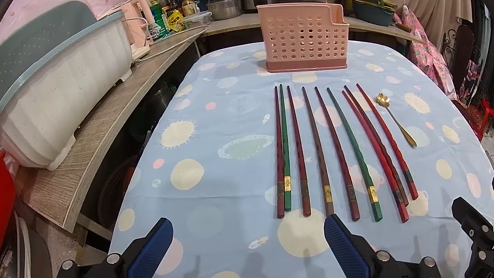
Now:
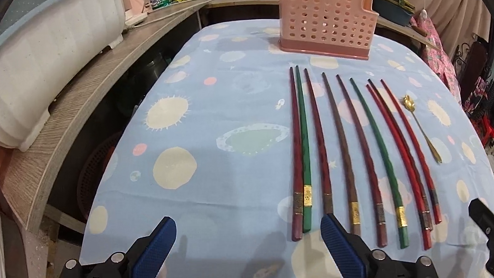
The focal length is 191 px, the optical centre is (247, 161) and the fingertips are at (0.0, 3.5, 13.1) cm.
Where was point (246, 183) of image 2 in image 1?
[242, 179]
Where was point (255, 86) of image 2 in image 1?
[247, 106]
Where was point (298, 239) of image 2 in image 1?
[282, 216]
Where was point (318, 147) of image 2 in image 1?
[296, 147]
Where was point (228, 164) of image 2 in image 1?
[227, 168]
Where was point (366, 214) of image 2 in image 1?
[339, 195]
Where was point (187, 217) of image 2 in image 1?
[199, 208]
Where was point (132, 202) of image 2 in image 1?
[155, 202]
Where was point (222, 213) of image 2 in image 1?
[225, 203]
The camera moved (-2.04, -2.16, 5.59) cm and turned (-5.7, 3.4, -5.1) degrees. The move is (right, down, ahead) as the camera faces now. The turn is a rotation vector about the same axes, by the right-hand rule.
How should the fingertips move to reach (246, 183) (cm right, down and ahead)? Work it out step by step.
Same point in image 1: (242, 179)
Lens distortion: small
Without the rotation = (242, 179) rotated by (5.7, -3.4, 5.1) degrees = (230, 159)
Disparity in y = 159 - 183 = -24 px
Pixels from centre = 159 - 161 = -2 px
Depth = (focal length × move down - pixels from centre × move ahead) / disparity = (191 × (-2.16) - (-2) × 5.59) / (-24) = (-412.56 - (-11.18)) / (-24) = -401.38 / (-24) = 16.7 cm
Right of the camera = (x - centre x) × depth / focal length = (246 - 247) × 16.7 / 191 = -0.1 cm
Down from the camera = (y - centre y) × depth / focal length = (183 - 161) × 16.7 / 191 = 1.9 cm
From the fingertips = (right, down, depth) - fingertips = (-0.1, 1.9, 16.7) - (0.0, 3.5, 13.1) = (-0.1, -1.6, 3.6) cm
If I closed now, would that point be between the fingertips? no
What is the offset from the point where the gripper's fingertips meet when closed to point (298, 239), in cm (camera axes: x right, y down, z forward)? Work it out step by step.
Same point in image 1: (282, 216)
Lens distortion: too large to triangulate
Depth ≈ 13.7 cm
Right of the camera ≈ 4.0 cm
Down from the camera ≈ 6.0 cm
From the fingertips = (right, down, depth) - fingertips = (4.0, 6.0, 13.7) - (0.0, 3.5, 13.1) = (4.0, 2.5, 0.6) cm
If I closed now, would that point be between the fingertips? no
